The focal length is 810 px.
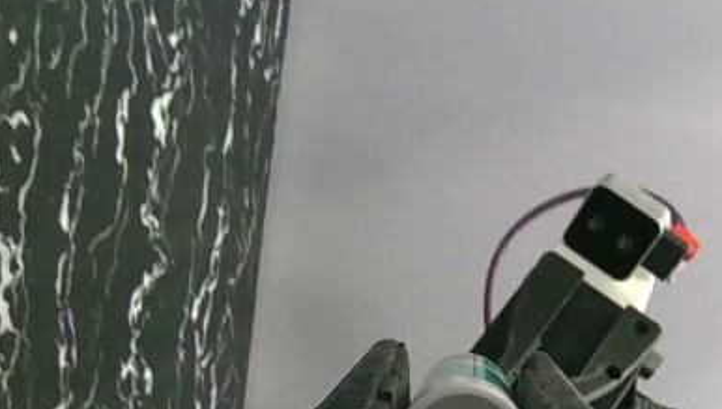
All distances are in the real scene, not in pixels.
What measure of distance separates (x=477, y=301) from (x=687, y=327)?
225 mm

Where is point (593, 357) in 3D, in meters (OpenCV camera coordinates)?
(0.109, 0.071, 0.363)

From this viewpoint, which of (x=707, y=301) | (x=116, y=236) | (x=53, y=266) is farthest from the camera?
(x=707, y=301)

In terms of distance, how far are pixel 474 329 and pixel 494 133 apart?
0.706ft

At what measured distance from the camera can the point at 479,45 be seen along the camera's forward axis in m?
0.876

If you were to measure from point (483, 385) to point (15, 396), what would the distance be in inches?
19.62

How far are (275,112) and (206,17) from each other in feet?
0.622

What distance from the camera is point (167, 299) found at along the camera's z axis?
0.714 m

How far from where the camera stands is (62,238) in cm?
56.8

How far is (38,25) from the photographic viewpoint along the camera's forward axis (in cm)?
51.9

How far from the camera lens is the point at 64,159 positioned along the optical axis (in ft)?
1.840

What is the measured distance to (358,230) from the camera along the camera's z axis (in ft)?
2.992

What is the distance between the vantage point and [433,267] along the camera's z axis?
889 millimetres

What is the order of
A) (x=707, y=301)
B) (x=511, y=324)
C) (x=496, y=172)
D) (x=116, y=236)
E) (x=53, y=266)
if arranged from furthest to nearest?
(x=496, y=172)
(x=707, y=301)
(x=116, y=236)
(x=53, y=266)
(x=511, y=324)

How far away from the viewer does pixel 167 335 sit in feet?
2.371

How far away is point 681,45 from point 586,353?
0.549 meters

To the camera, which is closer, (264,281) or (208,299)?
(208,299)

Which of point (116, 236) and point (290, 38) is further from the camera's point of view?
point (290, 38)

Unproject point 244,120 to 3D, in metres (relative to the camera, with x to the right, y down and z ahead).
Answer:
(-0.110, -0.081, 0.819)

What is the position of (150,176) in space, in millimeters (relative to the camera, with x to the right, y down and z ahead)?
(-162, -21, 667)

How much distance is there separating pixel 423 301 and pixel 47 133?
0.464m

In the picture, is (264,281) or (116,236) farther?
(264,281)

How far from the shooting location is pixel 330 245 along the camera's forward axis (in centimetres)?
92.0
